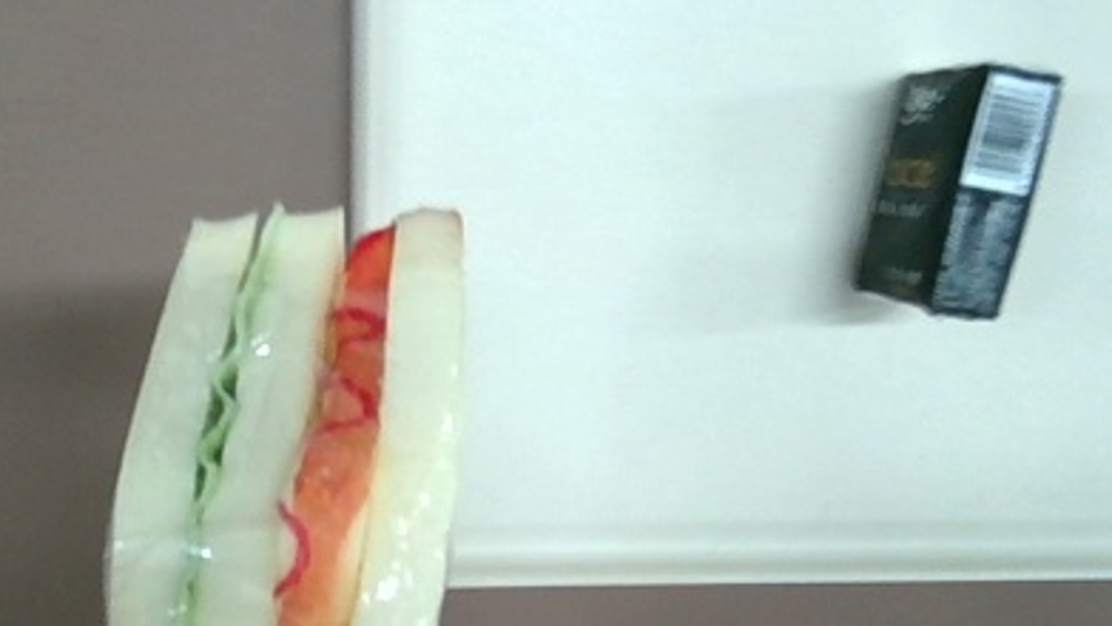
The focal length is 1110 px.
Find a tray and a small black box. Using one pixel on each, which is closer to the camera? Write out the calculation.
Tray: pixel (624, 120), depth ≈ 36.5 cm
Small black box: pixel (957, 186), depth ≈ 31.4 cm
Comparison: 31.4 < 36.5
Closer to the camera: small black box
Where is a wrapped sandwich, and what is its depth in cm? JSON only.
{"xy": [297, 519], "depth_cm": 14.7}
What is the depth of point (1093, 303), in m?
0.384
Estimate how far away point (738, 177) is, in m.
0.370
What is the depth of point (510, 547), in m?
0.394
